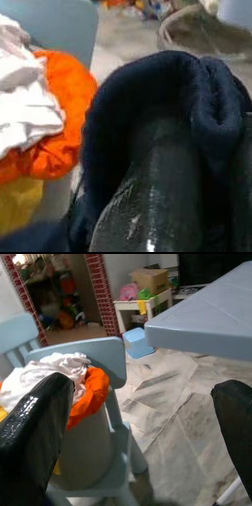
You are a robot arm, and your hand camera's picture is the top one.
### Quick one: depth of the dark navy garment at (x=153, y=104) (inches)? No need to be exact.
3 in.

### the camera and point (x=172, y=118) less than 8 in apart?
Yes.

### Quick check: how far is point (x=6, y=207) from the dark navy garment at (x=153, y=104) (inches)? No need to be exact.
15 in.

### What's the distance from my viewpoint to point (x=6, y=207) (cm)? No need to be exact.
43 cm.

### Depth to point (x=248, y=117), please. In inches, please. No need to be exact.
3 in.

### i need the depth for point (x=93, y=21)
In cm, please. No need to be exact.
69 cm.

